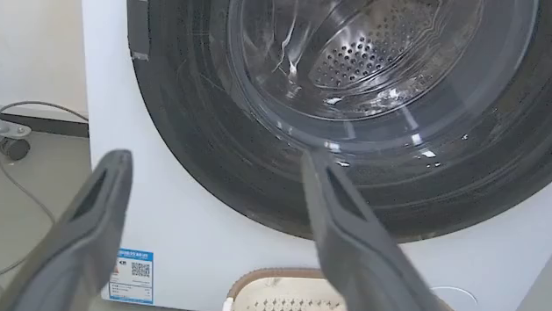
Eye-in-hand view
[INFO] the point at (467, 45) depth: 0.511 meters
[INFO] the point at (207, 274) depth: 0.627 meters
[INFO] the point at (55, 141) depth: 1.079 meters
